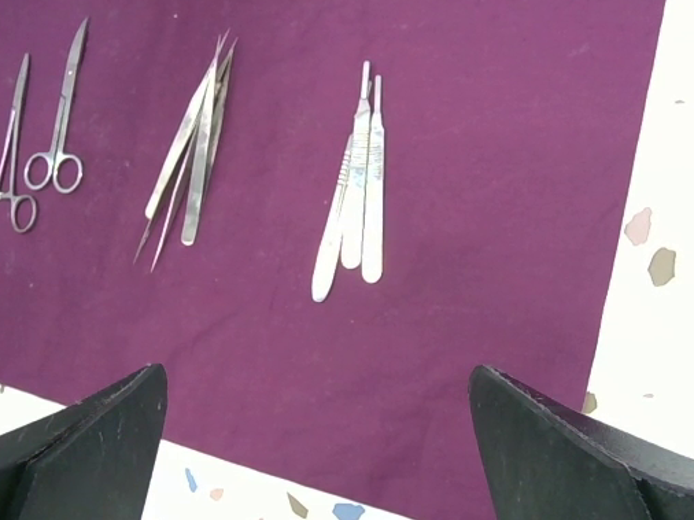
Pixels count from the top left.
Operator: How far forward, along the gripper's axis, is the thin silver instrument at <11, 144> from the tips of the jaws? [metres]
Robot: 0.281 metres along the approach axis.
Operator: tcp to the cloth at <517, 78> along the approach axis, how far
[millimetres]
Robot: Something like 210 millimetres.
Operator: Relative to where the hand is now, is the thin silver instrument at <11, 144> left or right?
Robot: Going by the photo, left.
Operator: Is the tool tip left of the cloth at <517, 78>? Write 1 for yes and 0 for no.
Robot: 1
